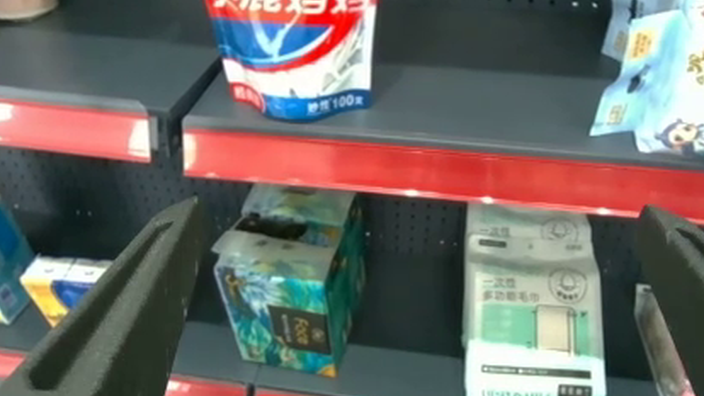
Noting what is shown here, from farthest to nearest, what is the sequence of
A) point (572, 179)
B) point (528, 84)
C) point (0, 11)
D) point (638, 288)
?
1. point (638, 288)
2. point (0, 11)
3. point (528, 84)
4. point (572, 179)

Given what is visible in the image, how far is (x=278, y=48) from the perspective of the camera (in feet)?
1.469

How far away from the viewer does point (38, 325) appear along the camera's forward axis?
761 millimetres

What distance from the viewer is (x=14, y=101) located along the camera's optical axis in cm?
48.2

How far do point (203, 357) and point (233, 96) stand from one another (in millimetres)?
379

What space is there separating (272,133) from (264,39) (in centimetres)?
7.2

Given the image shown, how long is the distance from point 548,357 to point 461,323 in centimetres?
14.3

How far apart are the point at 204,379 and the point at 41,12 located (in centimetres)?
45.2

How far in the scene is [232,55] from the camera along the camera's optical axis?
0.473m

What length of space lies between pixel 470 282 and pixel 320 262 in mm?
209

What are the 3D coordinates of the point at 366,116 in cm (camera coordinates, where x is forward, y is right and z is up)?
(47.3, 1.3, 6.7)

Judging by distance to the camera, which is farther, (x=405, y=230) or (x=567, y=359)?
(x=405, y=230)

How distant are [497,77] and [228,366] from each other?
0.475 m

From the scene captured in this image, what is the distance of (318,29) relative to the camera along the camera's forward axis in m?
0.438

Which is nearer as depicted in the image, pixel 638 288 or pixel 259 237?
pixel 259 237

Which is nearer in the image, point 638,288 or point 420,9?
point 420,9

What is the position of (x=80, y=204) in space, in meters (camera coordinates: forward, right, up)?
(0.907, -0.428, -0.013)

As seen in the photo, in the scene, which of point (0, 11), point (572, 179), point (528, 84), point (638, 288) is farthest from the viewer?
point (638, 288)

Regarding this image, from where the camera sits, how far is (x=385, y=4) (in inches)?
25.91

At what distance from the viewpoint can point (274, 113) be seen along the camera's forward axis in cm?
46.8

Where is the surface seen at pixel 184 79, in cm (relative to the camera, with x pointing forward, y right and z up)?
(50.7, -14.6, 10.3)

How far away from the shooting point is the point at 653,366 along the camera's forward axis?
2.289ft

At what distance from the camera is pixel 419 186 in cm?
44.4
